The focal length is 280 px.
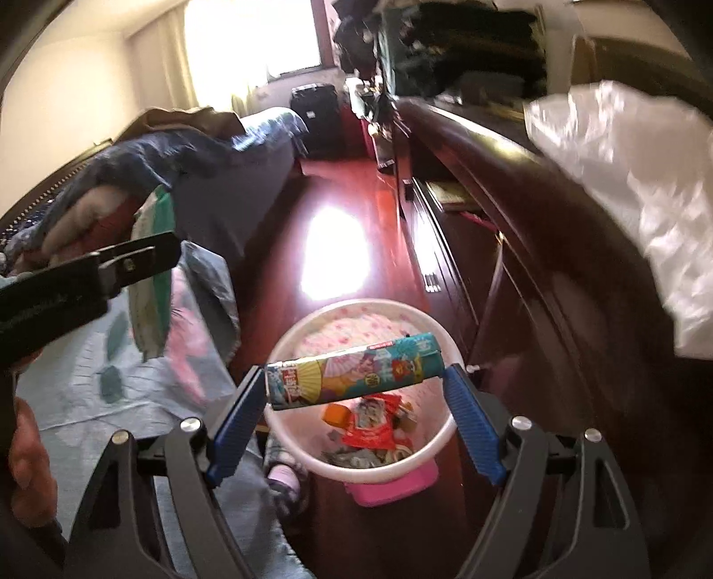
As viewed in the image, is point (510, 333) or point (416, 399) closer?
point (510, 333)

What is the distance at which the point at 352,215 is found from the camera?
4.812ft

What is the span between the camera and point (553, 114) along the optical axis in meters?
0.122

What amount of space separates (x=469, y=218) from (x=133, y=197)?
82.8cm

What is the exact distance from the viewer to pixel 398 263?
112.0 cm

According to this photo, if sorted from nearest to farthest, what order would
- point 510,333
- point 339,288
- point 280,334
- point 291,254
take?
point 510,333 → point 280,334 → point 339,288 → point 291,254

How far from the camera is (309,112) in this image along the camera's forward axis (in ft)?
7.132

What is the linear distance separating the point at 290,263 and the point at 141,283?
1.120 meters

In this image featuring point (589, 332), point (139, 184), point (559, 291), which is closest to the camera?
point (589, 332)

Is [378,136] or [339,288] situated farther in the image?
[378,136]

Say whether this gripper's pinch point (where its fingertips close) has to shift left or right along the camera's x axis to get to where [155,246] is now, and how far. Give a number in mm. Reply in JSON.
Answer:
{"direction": "left", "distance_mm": 95}

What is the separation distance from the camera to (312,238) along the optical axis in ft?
4.421

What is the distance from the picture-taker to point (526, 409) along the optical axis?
8.80 inches

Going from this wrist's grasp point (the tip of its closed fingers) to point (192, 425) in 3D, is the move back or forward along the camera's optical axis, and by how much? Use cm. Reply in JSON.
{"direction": "back", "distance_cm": 6.2}

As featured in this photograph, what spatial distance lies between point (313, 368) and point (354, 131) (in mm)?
2717

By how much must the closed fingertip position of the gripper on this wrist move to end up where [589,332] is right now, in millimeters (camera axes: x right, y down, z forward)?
(151, -12, 1)

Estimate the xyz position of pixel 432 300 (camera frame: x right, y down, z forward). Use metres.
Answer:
(0.202, 0.013, 0.726)

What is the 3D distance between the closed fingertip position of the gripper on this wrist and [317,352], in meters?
0.262

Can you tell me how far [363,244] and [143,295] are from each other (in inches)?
46.37

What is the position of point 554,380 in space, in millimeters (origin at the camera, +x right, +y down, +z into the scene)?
(161, 69, 174)

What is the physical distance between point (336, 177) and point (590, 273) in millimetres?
2049

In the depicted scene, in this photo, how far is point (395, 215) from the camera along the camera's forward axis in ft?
4.655

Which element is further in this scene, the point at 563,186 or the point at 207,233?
the point at 207,233

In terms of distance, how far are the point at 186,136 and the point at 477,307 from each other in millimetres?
898

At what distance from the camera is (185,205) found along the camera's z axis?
2.152 feet

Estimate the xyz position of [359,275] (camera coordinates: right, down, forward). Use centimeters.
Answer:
(0.6, -7.9, 109.3)

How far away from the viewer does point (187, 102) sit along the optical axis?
2.104 metres
